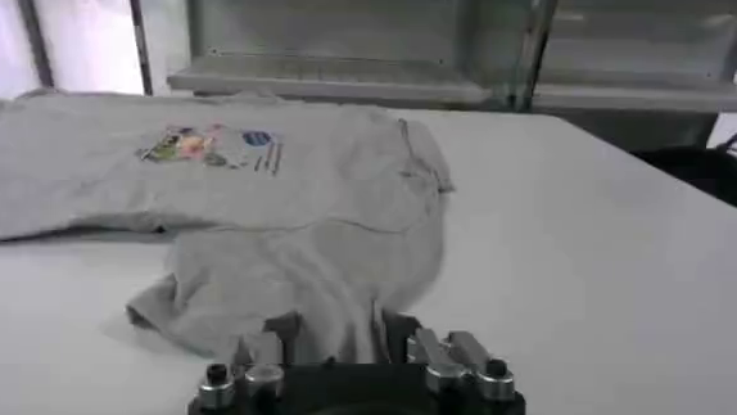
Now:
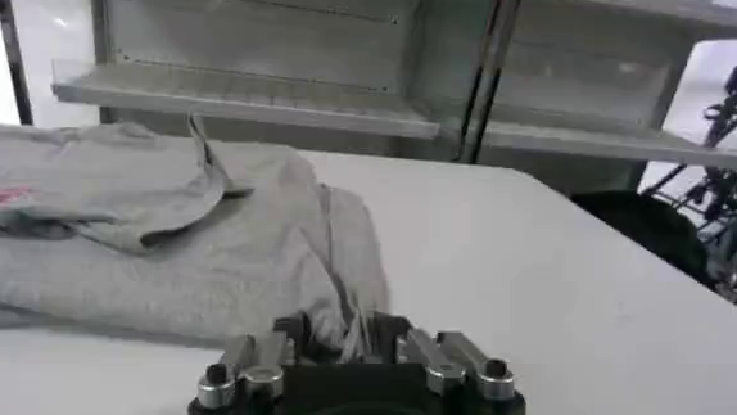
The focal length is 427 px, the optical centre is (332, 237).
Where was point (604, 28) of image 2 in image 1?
out of view
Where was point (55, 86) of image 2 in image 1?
[169, 78]
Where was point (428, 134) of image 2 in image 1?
[478, 98]
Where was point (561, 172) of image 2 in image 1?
[621, 132]
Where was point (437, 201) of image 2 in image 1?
[475, 133]
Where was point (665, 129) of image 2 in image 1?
[735, 81]
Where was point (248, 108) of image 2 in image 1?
[320, 85]
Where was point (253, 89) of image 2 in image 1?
[323, 69]
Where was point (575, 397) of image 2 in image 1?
[546, 219]
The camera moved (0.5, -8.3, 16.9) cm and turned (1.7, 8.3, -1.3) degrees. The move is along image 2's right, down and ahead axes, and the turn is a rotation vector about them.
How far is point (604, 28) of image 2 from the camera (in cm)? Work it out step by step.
Match in image 1: out of view, so can't triangulate
Estimated depth ≈ 139.2 cm
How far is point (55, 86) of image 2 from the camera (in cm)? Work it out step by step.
Match in image 1: (169, 78)
Lens distortion: small
With the camera's turn undone = (169, 78) rotated by (-1.7, -8.3, 1.3) degrees = (100, 77)
Shift in x = 100 - 55 = 45 px
Pixels from centre = 100 - 332 = -232 px
Depth = (focal length · move right - pixels from centre · move ahead) / shift = (427 · 0.5 - (-232) · 16.9) / 45 = (213.5 - (-3920.8)) / 45 = 4134.3 / 45 = 91.9 cm
